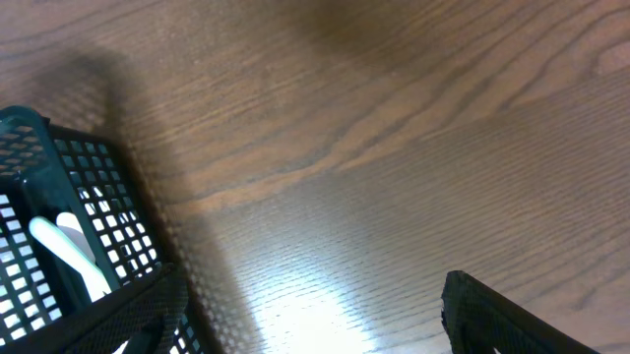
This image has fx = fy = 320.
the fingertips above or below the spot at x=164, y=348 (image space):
above
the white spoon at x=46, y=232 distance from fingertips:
29.6 centimeters
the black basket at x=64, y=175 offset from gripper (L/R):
left 16.1 centimeters
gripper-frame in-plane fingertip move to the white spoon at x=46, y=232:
left 23.4 centimeters / down 9.0 centimeters
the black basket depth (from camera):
20.4 centimeters
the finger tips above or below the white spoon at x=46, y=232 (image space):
below
